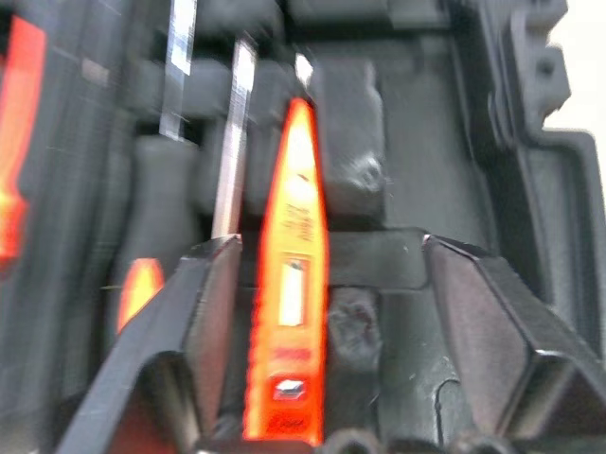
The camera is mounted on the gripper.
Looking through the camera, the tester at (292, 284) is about 9 cm away.
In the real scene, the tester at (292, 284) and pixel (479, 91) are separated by 9 cm, point to point.
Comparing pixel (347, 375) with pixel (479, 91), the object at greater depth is pixel (479, 91).
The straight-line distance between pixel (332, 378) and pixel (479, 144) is 9 cm.
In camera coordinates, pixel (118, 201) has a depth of 11 cm.
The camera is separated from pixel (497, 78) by 11 cm.
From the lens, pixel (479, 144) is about 12 cm away.
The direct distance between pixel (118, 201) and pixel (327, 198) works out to 6 cm.
